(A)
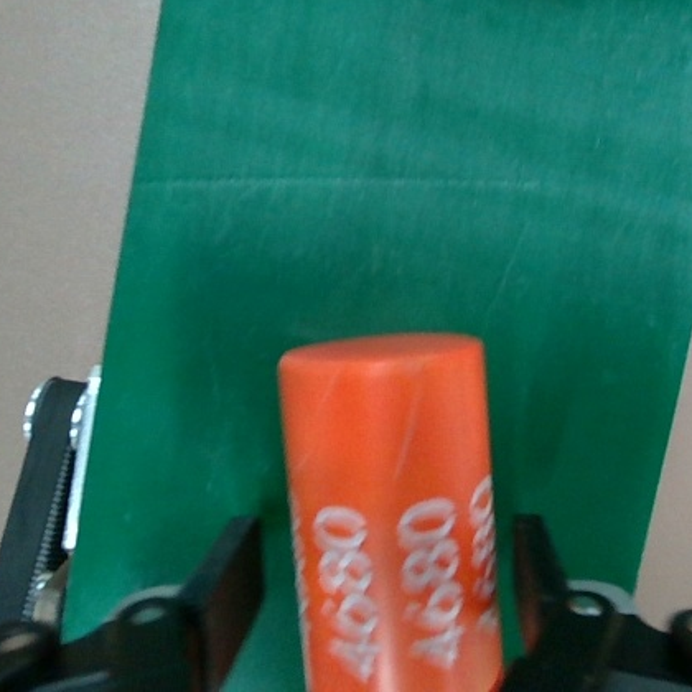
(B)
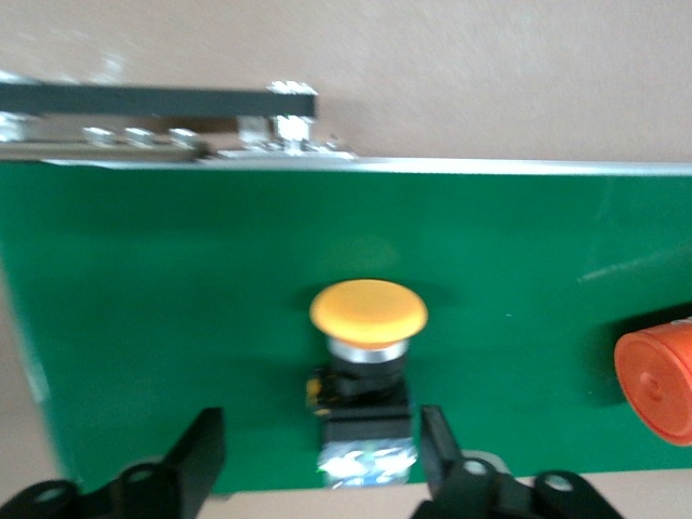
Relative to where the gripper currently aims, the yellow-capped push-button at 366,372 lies 1.7 centimeters to the right and 2.2 centimeters up.
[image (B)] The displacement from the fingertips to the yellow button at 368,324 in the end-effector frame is 1.7 centimeters to the right, 4.2 centimeters up and 1.2 centimeters back.
